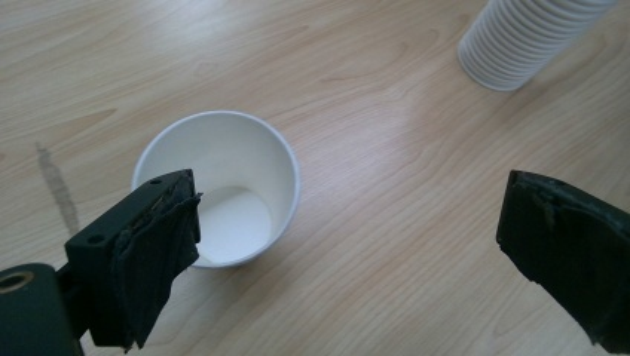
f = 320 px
Looking at this photo, what's the depth of the spot at (36, 172)? [centimetres] A rough figure will do. Answer: Somewhere near 21 centimeters.
Between the spot at (612, 43) and the spot at (220, 192), how far is it? [centimetres] A rough figure will do. Answer: They're about 45 centimeters apart.
The spot at (428, 36) and the spot at (36, 172): distance? [centimetres] A rough figure will do. Answer: Just about 34 centimeters.
Say the depth of the spot at (378, 171). [centimetres] A rough figure will do. Answer: Somewhere near 25 centimeters.
At what distance from the camera does the spot at (612, 43) appear? [centimetres] A rough figure will do. Answer: Depth: 36 centimeters.
distance from the spot at (130, 91) to the spot at (526, 156)? [centimetres] A rough figure will do. Answer: The distance is about 33 centimeters.
